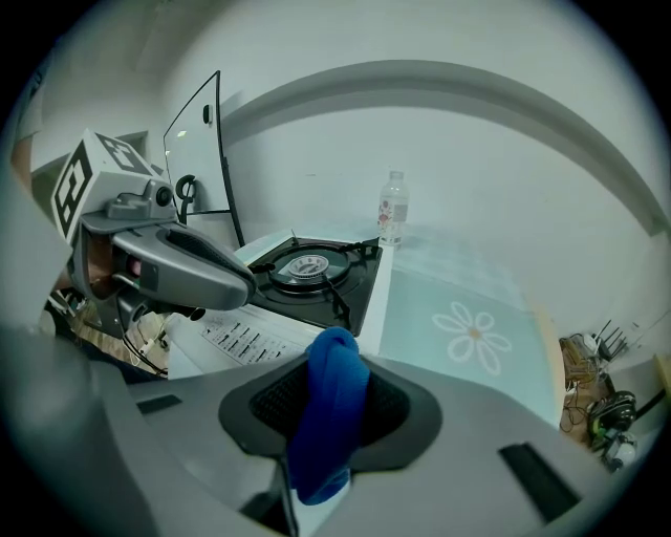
In the depth comparison of the blue cloth seen at column 330, row 420 and the white control strip seen at column 242, row 338, the closer one is the blue cloth.
Looking through the camera, the spot at pixel column 289, row 315 is about 6.4in away.
Between the spot at pixel column 234, row 293 and the spot at pixel column 277, row 197, the one more in the foreground is the spot at pixel column 234, row 293.
The vector from the white control strip seen at column 242, row 338 to the spot at pixel column 289, row 315 has a length of 2.1in.
Between the spot at pixel column 436, row 253 and the spot at pixel column 345, row 234, the lens is nearest to the spot at pixel column 436, row 253.
The spot at pixel column 413, row 224 sits deeper in the scene than the spot at pixel column 258, row 336, by 23.8in.
